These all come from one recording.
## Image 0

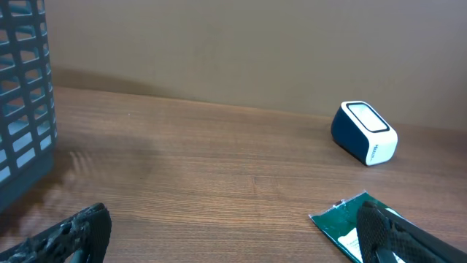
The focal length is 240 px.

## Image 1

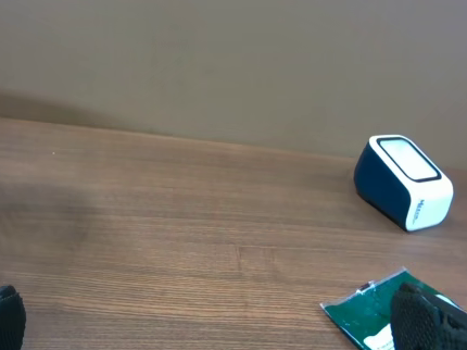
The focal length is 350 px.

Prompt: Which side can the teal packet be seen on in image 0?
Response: Right

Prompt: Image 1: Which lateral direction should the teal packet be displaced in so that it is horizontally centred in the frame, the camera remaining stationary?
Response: Left

